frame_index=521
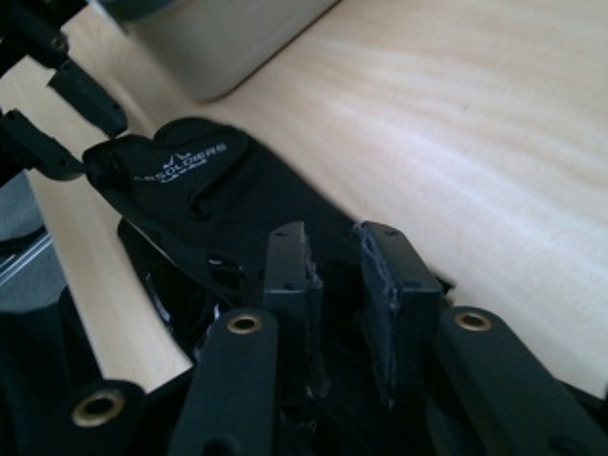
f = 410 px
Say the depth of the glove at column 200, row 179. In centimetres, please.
21.3 centimeters
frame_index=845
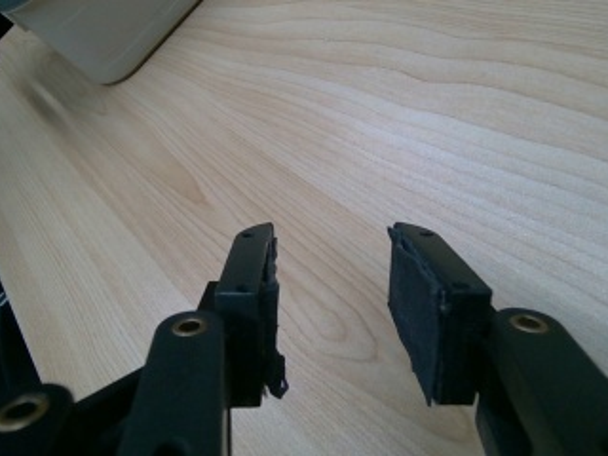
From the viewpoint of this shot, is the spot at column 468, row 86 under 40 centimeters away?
yes
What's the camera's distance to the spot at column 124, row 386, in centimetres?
6.6 centimeters
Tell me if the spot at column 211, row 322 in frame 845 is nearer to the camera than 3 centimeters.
no
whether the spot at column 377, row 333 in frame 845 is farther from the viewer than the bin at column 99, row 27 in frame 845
no
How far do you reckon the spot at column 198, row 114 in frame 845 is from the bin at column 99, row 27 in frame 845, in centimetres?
10.0 centimeters
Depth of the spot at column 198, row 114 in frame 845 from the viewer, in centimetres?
24.8 centimeters
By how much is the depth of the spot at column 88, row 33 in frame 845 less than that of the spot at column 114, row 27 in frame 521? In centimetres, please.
14.3 centimeters
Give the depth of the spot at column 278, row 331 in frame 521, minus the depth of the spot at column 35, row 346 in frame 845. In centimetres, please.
-14.8 centimeters
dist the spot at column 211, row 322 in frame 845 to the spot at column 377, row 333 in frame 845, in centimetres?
8.8 centimeters
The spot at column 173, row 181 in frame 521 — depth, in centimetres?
21.0 centimeters
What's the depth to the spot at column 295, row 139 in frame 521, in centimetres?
24.8 centimeters
